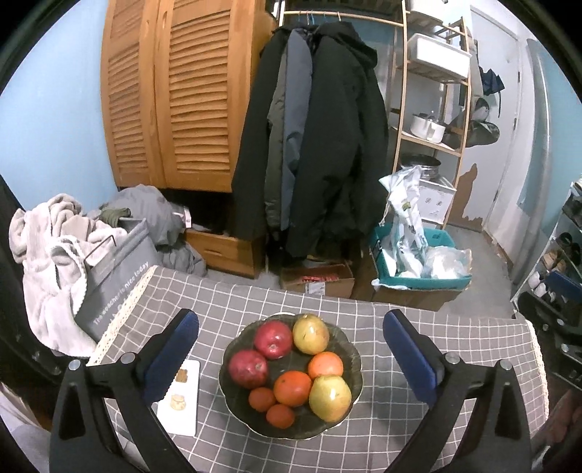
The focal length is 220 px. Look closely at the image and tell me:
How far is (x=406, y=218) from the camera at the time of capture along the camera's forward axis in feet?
1.922

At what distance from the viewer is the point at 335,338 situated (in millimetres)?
396

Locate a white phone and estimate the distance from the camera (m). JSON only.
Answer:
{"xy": [182, 400], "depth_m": 0.291}

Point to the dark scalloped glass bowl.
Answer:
(355, 355)

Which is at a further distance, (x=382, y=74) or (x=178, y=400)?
(x=382, y=74)

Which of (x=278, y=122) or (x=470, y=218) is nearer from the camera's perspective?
(x=278, y=122)

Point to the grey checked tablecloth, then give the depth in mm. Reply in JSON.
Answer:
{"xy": [455, 346], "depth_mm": 384}

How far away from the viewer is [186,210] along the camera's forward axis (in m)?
0.947

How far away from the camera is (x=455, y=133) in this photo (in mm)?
666

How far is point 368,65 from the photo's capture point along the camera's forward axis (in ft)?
1.750

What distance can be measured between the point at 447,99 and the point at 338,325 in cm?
112.4

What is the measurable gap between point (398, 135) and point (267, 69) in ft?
1.677

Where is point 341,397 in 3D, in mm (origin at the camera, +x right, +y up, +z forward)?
(74, -218, 259)

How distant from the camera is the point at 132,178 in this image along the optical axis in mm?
818

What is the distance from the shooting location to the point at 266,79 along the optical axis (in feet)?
1.685

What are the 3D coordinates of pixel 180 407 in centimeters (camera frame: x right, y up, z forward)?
(-19.1, -28.4, 27.8)

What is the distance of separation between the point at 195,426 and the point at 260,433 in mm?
118

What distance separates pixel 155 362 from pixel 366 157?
665mm

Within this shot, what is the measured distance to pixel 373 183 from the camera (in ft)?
2.029
